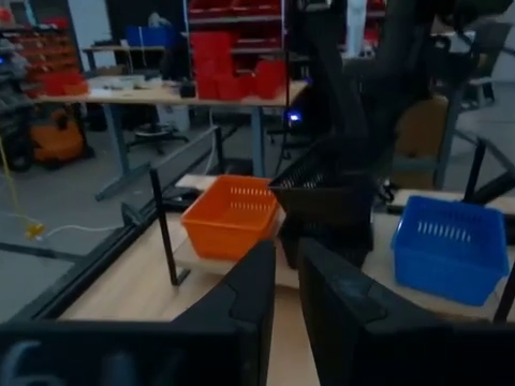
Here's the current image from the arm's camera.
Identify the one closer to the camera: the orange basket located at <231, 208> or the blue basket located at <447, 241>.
Going with the blue basket.
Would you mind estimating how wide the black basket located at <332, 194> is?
I'd estimate 12.4 cm.
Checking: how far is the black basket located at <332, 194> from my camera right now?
Approximately 37.6 cm.
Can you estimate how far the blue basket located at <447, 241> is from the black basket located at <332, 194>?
Roughly 23.0 cm in a straight line.
